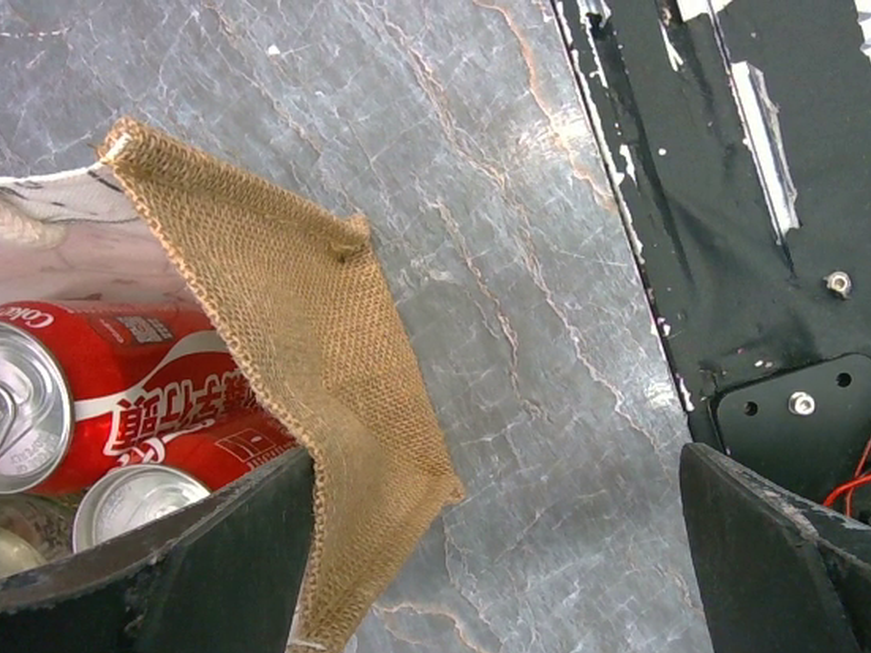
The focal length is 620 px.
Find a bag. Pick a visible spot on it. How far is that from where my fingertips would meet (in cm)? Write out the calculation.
Where the fingertips would meet: at (497, 458), depth ≈ 14.9 cm
Bag: at (285, 275), depth ≈ 21.2 cm
Ahead = object depth − fingertip depth = 21.2 − 14.9 = 6.3 cm
Right of the fingertips ≈ -7.4 cm
Down from the fingertips ≈ -5.4 cm
Straight-line distance = √(ahead² + right² + down²) = √(6.3² + (-7.4)² + (-5.4)²) = 11.1 cm
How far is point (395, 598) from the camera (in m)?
0.304
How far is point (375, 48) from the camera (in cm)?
27.4
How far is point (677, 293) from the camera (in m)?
0.272
